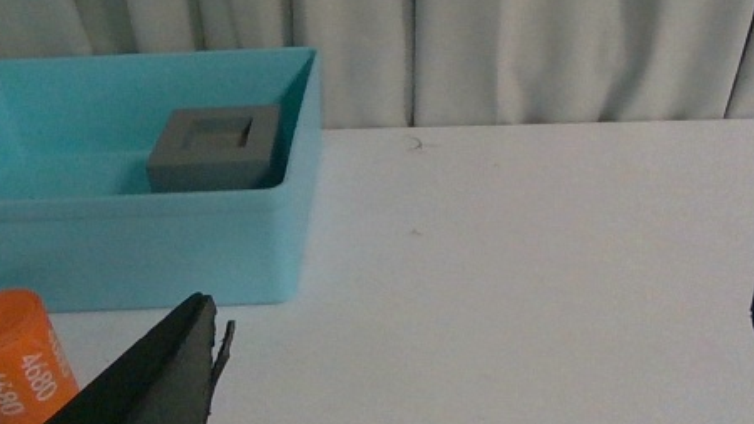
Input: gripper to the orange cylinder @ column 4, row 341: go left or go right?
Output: left
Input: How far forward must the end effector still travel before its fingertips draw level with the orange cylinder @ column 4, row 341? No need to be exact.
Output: 0.17 m
